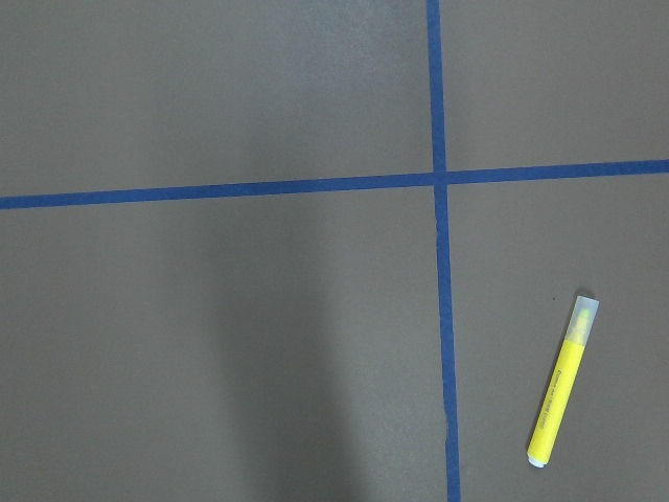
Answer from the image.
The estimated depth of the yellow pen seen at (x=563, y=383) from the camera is 36 centimeters.
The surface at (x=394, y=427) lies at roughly 38 centimeters from the camera.
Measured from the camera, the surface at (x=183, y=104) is 39 centimeters away.
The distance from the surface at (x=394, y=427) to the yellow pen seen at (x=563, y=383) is 13 centimeters.
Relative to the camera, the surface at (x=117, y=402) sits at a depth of 40 centimeters.
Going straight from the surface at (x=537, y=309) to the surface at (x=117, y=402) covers 35 centimeters.
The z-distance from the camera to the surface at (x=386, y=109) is 38 centimeters.
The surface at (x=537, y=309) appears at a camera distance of 37 centimeters.
